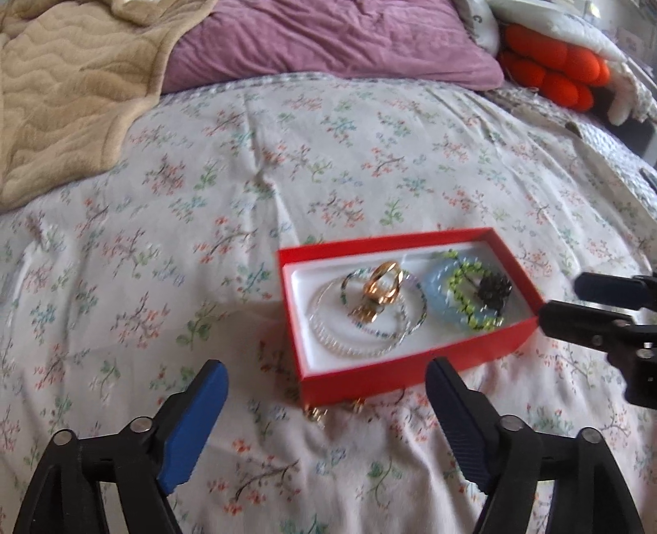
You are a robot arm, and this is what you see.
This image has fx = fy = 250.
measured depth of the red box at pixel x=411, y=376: 0.18 m
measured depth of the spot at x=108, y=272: 0.24 m
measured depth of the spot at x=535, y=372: 0.20 m
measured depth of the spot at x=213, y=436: 0.17 m
